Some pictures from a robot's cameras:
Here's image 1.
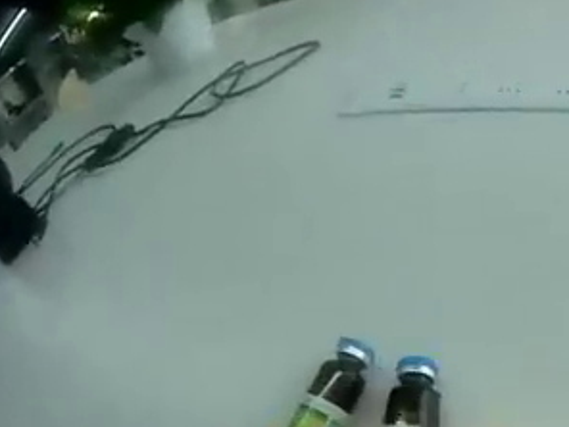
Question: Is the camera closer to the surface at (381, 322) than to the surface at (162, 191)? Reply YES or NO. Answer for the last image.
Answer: YES.

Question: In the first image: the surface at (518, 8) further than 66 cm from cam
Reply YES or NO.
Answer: NO.

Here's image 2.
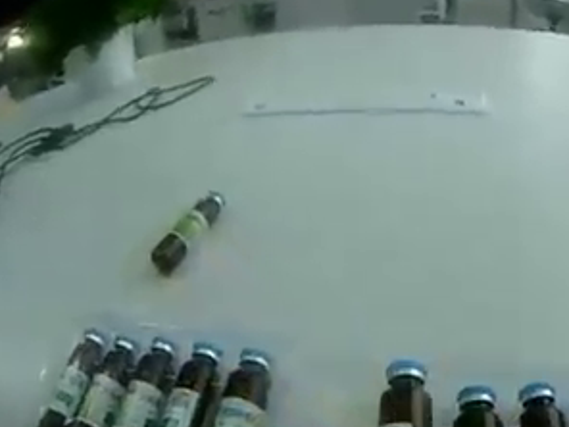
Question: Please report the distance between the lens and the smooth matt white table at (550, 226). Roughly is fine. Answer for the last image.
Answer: 21 cm.

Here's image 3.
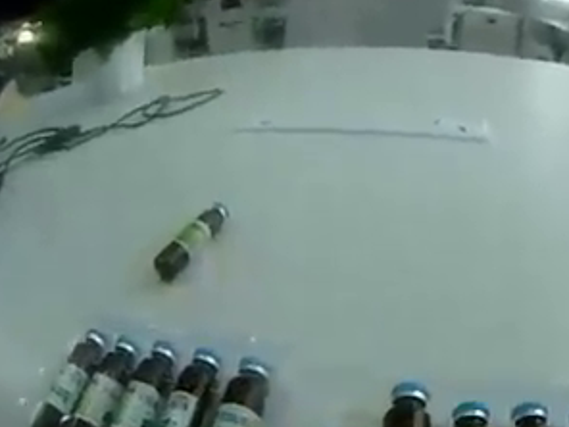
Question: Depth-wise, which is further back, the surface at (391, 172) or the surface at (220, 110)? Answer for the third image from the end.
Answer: The surface at (220, 110).

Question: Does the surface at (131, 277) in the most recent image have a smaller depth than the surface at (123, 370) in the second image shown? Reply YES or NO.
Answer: NO.

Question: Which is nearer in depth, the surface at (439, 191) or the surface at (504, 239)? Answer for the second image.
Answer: The surface at (504, 239).

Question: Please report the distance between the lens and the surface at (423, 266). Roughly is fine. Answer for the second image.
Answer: 21 cm.

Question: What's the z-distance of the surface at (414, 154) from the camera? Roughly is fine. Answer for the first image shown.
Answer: 23 cm.

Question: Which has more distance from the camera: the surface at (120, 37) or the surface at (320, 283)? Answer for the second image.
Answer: The surface at (120, 37).

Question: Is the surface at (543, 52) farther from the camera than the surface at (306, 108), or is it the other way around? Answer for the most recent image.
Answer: The surface at (543, 52).

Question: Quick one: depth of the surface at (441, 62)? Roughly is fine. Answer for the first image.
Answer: 32 cm.

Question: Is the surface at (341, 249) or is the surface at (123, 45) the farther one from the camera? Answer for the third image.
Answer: The surface at (123, 45).

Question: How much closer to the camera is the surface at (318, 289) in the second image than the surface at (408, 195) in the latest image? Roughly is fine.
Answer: 9 cm.

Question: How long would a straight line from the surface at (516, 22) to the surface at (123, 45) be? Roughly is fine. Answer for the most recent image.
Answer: 238 cm.

